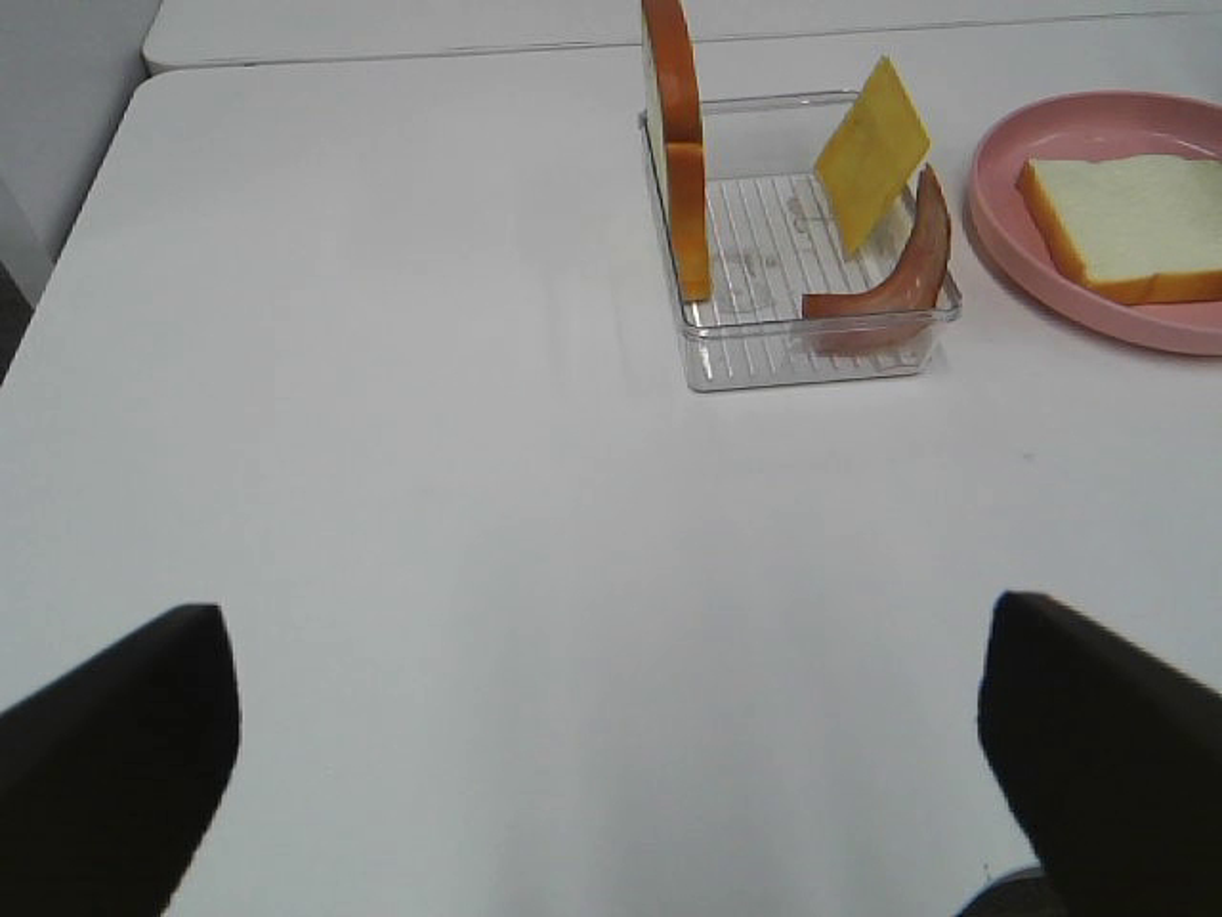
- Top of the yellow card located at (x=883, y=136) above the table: 76 millimetres.
